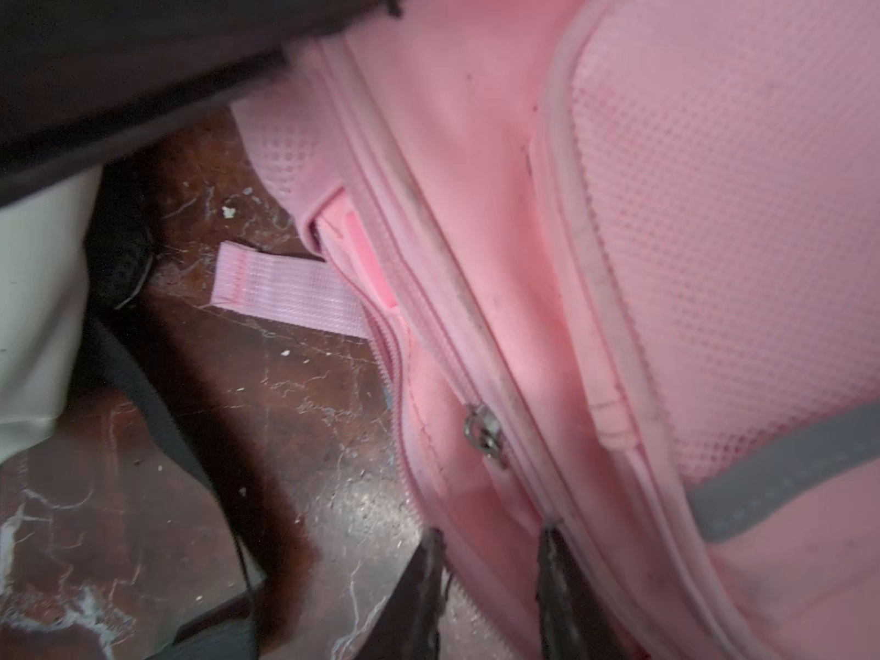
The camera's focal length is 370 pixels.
Horizontal and vertical move so the jaws point at the smooth grey reflective strip seen at (848, 446)?
A. right: 2.9 in, down: 1.4 in
B. left: 2.9 in, down: 1.4 in
C. right: 2.9 in, up: 1.4 in
D. left: 2.9 in, up: 1.4 in
Answer:
C.
Is the gap between the fingertips and the pink backpack seen at (668, 225) smaller than 2 in?
A. Yes
B. No
Answer:
B.
Does the short pink webbing strap seen at (290, 290) sit on the left-hand side of the gripper in this picture?
A. Yes
B. No
Answer:
A.
From the camera, how far is the short pink webbing strap seen at (290, 290)?
A. 3.1 in
B. 12.3 in
C. 6.2 in
Answer:
C.
